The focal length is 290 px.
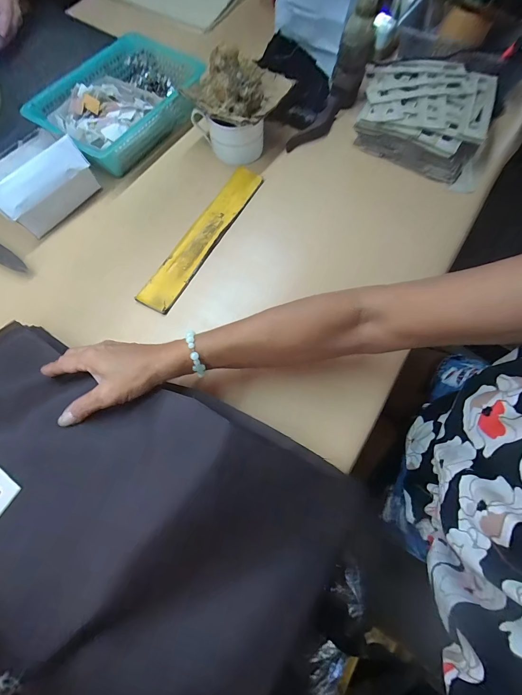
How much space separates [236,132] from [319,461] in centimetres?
46.3

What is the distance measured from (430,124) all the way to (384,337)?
1.254 feet

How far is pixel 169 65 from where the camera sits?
0.483m

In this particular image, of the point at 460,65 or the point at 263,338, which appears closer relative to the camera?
the point at 263,338

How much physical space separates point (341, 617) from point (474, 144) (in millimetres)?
918

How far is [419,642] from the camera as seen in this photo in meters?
0.662

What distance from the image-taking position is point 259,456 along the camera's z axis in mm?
277

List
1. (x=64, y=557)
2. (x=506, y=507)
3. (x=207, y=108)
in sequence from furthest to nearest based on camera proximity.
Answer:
(x=207, y=108)
(x=64, y=557)
(x=506, y=507)

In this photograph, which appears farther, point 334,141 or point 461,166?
point 334,141

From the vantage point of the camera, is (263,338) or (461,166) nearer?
(263,338)

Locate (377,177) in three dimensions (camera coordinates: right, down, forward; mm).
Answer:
(198, -289, 496)

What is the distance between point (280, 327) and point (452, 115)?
45.0 centimetres

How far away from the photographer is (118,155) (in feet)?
1.405

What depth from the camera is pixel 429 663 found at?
64.2 cm

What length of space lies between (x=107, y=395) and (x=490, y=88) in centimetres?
69.0

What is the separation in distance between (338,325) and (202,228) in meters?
0.269

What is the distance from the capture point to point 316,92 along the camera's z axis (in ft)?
1.669

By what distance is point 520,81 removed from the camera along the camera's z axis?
0.468 m

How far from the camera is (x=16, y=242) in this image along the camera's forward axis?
415 mm

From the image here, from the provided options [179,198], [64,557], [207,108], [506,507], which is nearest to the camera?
[506,507]

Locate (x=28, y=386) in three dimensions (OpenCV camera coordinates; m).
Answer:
(-0.243, 0.041, 0.306)

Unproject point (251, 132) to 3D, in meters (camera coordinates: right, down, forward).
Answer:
(-0.015, -0.326, 0.443)

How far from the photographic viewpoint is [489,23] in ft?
1.630
